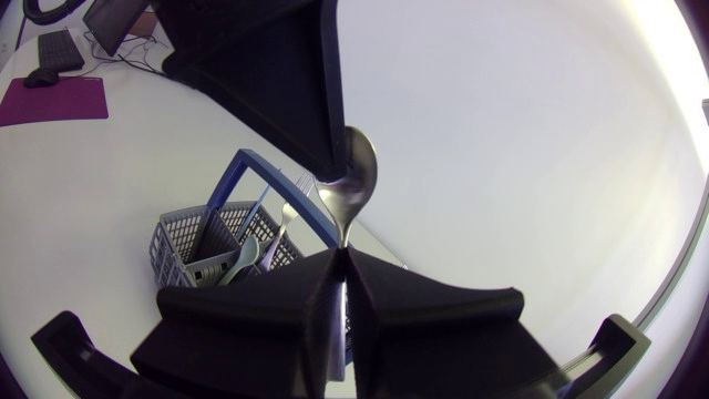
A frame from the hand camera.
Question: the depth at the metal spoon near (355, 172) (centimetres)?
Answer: Around 11.0 cm.

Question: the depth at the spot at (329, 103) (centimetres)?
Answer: Around 8.0 cm.

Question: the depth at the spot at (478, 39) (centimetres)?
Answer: Around 54.8 cm.

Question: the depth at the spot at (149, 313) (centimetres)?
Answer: Around 20.4 cm.

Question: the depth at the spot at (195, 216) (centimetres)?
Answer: Around 24.4 cm.

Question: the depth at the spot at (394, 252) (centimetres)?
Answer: Around 73.4 cm.

